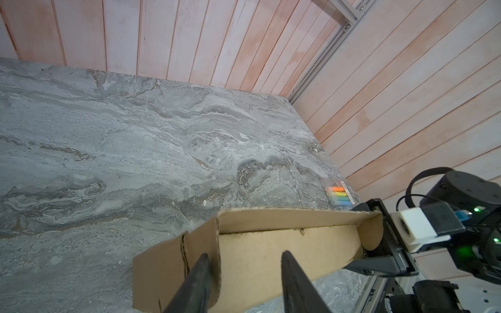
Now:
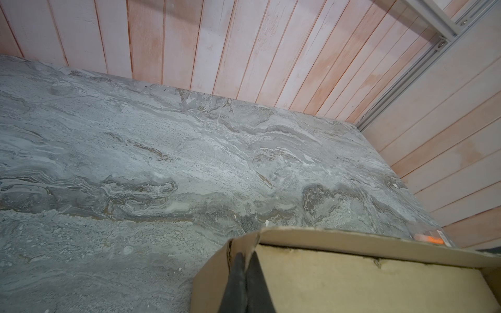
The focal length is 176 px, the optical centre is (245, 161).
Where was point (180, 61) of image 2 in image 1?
[84, 37]
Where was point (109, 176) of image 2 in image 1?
[13, 188]
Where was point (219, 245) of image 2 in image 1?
[159, 232]
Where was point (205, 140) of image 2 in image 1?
[133, 131]
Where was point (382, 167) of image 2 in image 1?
[307, 135]
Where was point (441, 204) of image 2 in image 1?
[346, 160]
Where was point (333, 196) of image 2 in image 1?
[265, 167]
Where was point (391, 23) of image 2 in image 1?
[307, 4]
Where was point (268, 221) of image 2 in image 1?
[205, 201]
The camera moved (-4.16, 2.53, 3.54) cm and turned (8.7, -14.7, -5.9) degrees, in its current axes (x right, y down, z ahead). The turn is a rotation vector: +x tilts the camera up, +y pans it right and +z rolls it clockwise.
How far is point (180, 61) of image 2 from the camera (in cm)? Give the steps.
Match in image 1: (84, 37)
Lens distortion: small, but non-square pixels can throw off triangulation
Depth ≈ 43.9 cm
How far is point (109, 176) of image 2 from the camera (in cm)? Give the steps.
Match in image 1: (13, 188)
Lens distortion: small
Corrected for the turn = (13, 188) rotated by (-8.7, 14.7, 5.9) degrees = (101, 189)
Parallax in y = 189 - 176 = 13 px
Pixels from centre = 189 - 161 = 28 px
Depth = (focal length × move down - pixels from centre × move ahead) / parallax = (176 × 2.53 - 28 × 3.54) / 13 = (445.28 - 99.12) / 13 = 346.16 / 13 = 26.6 cm
